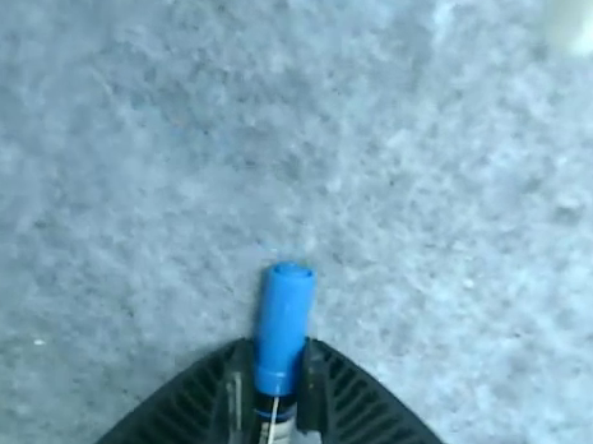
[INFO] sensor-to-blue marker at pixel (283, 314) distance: 0.109 m
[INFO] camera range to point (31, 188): 0.109 m
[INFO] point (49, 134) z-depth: 0.106 m
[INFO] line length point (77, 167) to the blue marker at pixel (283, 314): 0.047 m
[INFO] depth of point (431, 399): 0.120 m
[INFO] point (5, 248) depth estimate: 0.113 m
